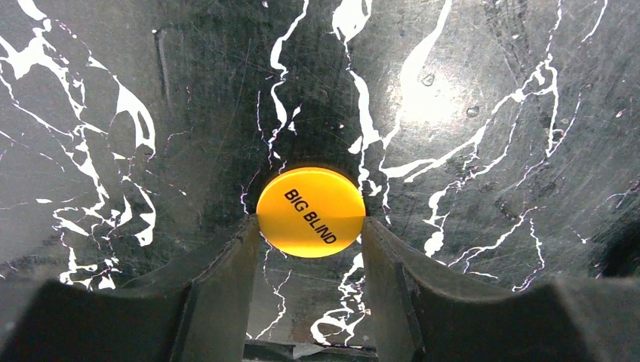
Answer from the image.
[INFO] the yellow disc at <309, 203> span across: 4.7 cm
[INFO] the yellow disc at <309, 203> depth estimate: 13.8 cm
